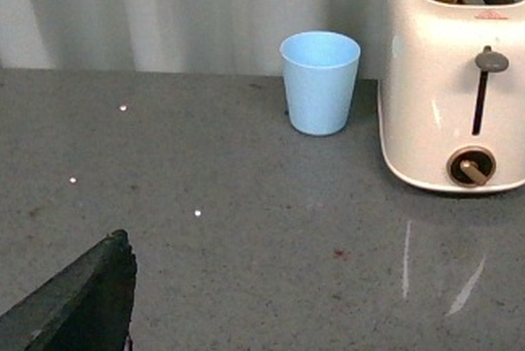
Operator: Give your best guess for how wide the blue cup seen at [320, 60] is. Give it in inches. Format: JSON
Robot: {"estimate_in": 2.5}
